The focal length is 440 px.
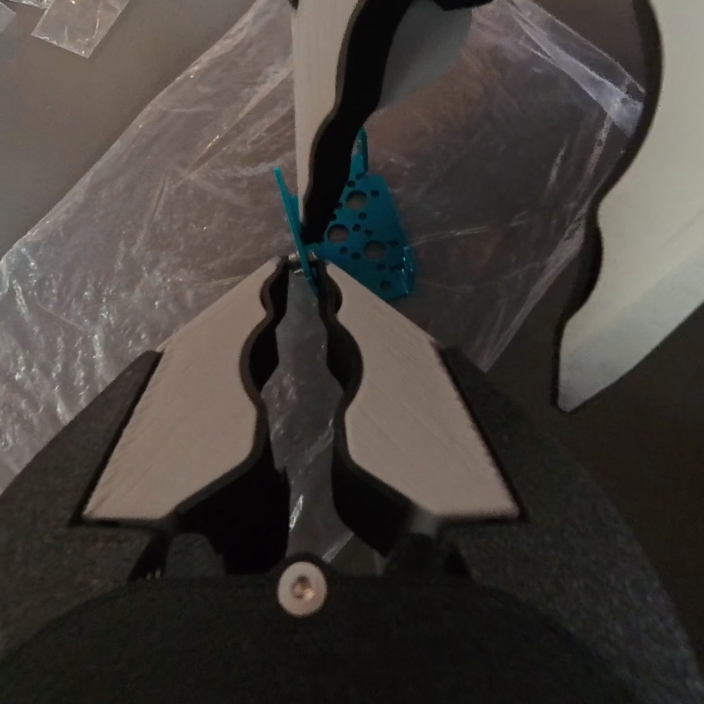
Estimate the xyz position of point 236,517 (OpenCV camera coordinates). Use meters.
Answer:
(-0.020, 0.026, 0.073)

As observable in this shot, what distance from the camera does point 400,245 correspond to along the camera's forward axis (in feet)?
0.50

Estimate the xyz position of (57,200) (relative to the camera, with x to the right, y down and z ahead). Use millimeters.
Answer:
(-129, -66, 170)

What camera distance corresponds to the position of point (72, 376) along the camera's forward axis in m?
0.16

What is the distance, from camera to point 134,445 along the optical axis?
72 millimetres

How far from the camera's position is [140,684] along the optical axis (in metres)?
0.05

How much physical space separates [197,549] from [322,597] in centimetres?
1.8

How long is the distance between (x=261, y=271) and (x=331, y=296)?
0.069ft

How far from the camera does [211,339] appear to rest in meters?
0.10

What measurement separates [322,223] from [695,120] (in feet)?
0.31

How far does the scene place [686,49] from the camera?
61 millimetres

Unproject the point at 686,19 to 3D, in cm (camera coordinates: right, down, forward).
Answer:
(4.4, -4.5, 6.0)

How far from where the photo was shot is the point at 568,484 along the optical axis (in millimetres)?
74

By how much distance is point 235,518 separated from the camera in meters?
0.07

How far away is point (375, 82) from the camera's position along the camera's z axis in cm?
10.5
